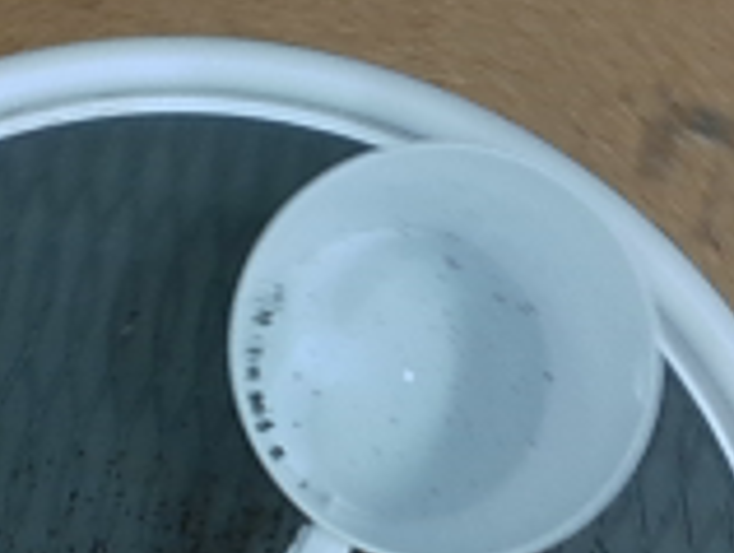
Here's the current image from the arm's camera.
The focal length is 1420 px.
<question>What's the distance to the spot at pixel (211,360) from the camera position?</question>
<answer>Around 32.0 centimeters.</answer>
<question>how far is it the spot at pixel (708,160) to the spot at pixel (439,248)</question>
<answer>Estimated: 24.2 centimeters.</answer>
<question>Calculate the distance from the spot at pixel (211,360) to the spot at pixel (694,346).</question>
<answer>About 10.7 centimeters apart.</answer>
